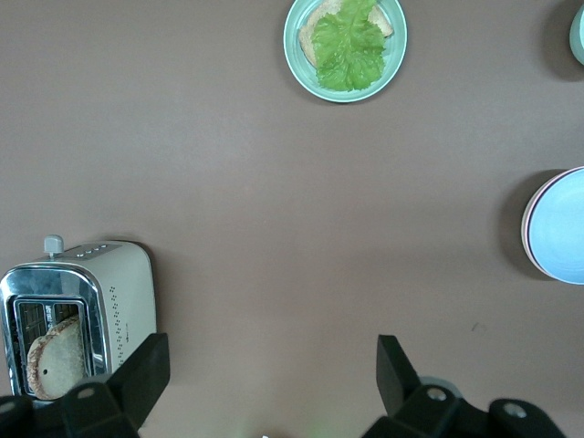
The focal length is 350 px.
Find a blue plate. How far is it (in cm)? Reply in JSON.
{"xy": [562, 229], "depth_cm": 58.3}
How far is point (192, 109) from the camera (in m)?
0.602
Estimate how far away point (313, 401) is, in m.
0.680
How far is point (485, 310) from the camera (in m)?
0.635
